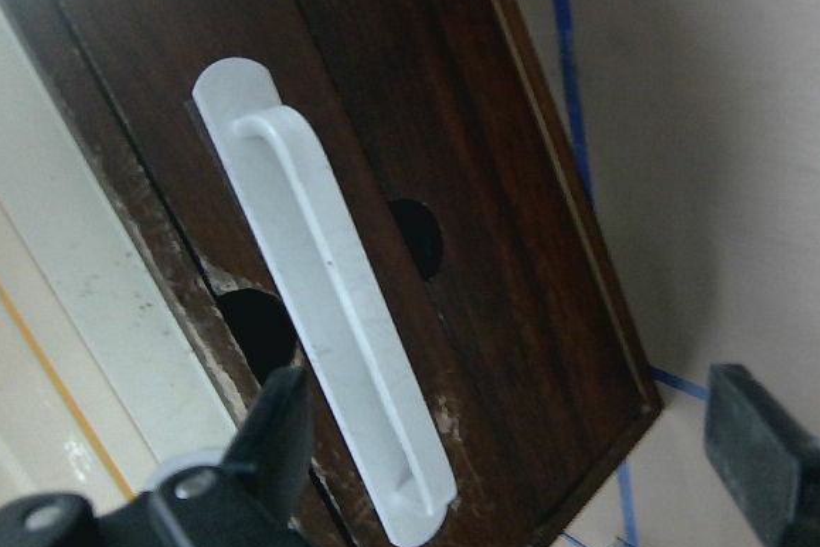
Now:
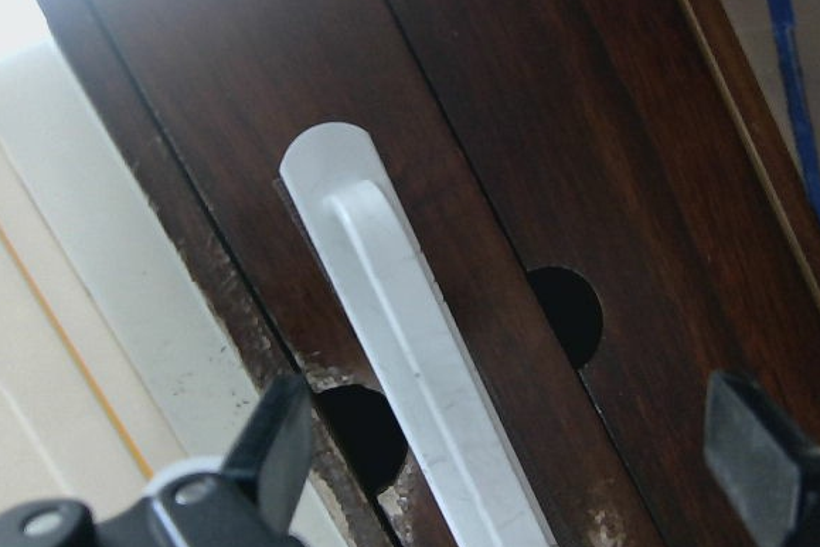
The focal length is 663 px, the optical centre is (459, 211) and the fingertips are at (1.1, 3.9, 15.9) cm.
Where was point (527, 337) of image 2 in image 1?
[390, 254]
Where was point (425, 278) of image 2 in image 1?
[337, 185]
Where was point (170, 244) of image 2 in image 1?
[81, 152]
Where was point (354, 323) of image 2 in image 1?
[257, 233]
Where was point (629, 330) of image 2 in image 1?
[462, 253]
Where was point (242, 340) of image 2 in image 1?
[154, 244]
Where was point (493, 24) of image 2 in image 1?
out of view
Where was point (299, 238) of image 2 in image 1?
[207, 155]
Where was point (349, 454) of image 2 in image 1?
[246, 348]
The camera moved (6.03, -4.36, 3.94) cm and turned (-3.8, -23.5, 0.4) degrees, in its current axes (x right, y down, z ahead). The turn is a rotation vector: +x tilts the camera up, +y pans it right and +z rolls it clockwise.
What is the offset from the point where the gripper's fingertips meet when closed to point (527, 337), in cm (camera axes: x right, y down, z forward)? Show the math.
Match in image 1: (390, 254)
Lens distortion: small
Without the rotation = (390, 254) rotated by (3.8, 23.5, -0.4) degrees = (669, 210)
Parallax in x = 669 - 527 = 142 px
Pixels from centre = 669 - 459 = 210 px
Depth = (focal length * move right - pixels from centre * move ahead) / parallax = (663 * 6.03 - 210 * 3.94) / 142 = (3997.89 - 827.4) / 142 = 3170.49 / 142 = 22.3 cm
Right of the camera = (x - centre x) * depth / focal length = (527 - 459) * 22.3 / 663 = 2.3 cm
Down from the camera = (y - centre y) * depth / focal length = (337 - 211) * 22.3 / 663 = 4.2 cm
Offset = (right, down, depth) - fingertips = (2.3, 4.2, 22.3) - (1.1, 3.9, 15.9) = (1.2, 0.3, 6.4) cm
Between the fingers? no
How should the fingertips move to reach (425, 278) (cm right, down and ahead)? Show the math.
Match in image 1: (337, 185)
Lens distortion: small
Without the rotation = (337, 185) rotated by (3.8, 23.5, -0.4) degrees = (613, 140)
Parallax in x = 613 - 425 = 188 px
Pixels from centre = 613 - 459 = 154 px
Depth = (focal length * move right - pixels from centre * move ahead) / parallax = (663 * 6.03 - 154 * 3.94) / 188 = (3997.89 - 606.76) / 188 = 3391.13 / 188 = 18.0 cm
Right of the camera = (x - centre x) * depth / focal length = (425 - 459) * 18.0 / 663 = -0.9 cm
Down from the camera = (y - centre y) * depth / focal length = (278 - 211) * 18.0 / 663 = 1.8 cm
Offset = (right, down, depth) - fingertips = (-0.9, 1.8, 18.0) - (1.1, 3.9, 15.9) = (-2.0, -2.1, 2.1) cm
Between the fingers? no
